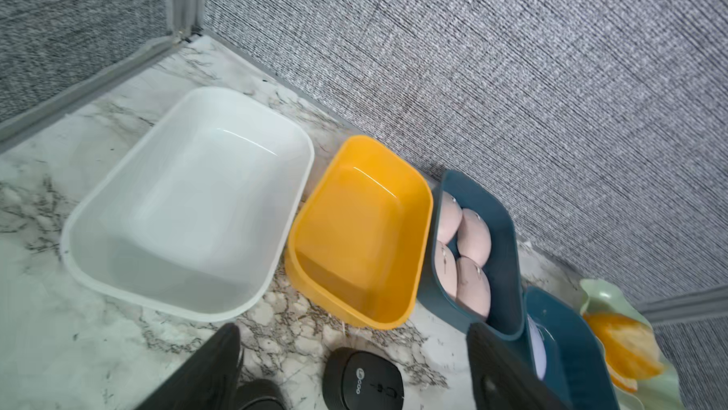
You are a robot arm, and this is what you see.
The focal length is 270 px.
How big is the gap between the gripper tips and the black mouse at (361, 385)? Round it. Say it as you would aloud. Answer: Nine inches.
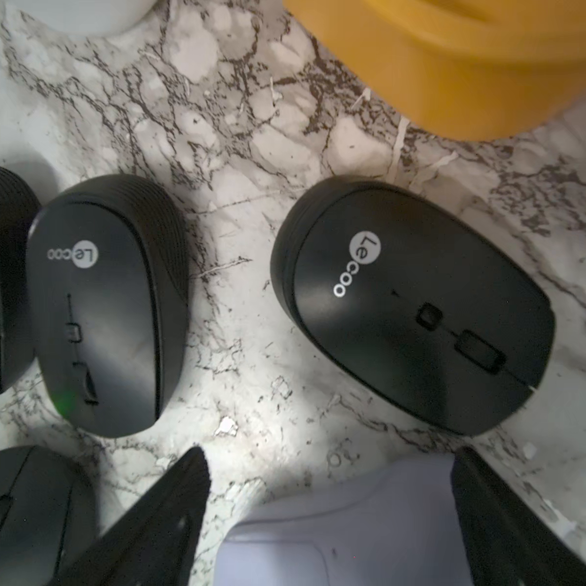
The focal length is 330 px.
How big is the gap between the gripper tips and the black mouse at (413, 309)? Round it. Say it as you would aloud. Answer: Two inches.
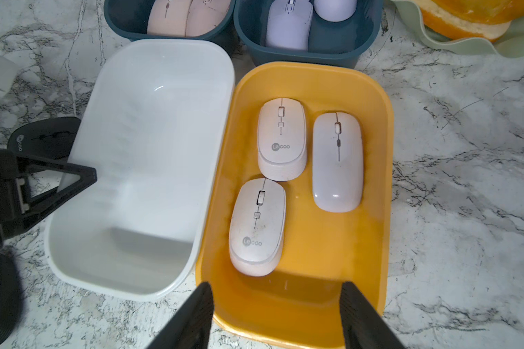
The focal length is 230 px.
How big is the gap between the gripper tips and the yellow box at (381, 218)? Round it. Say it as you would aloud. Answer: Five inches.
